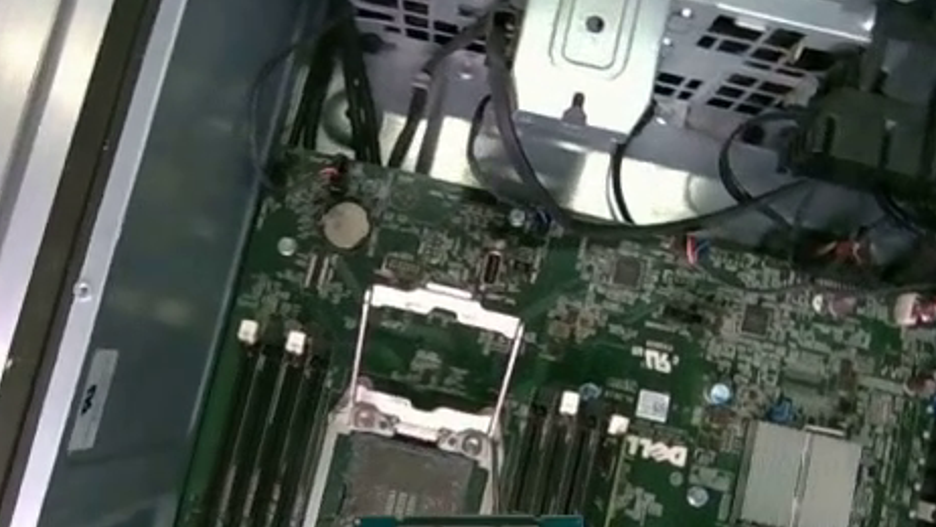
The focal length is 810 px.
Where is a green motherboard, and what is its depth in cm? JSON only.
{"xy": [722, 408], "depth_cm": 33.9}
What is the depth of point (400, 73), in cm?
37.8
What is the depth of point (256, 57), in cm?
30.5
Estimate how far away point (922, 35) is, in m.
0.274
